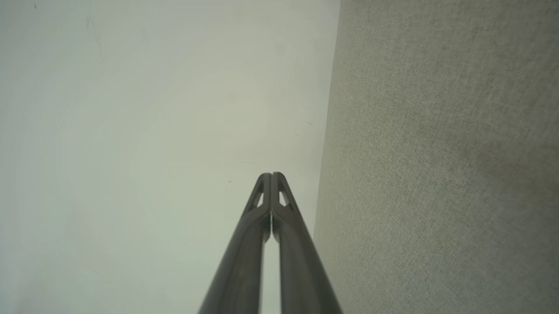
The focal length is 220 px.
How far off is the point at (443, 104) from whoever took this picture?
145 mm
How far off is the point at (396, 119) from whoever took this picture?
194 mm
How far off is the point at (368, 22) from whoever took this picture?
239 mm
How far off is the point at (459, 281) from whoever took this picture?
137 mm
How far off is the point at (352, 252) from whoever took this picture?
292 mm
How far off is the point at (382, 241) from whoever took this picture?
220 mm
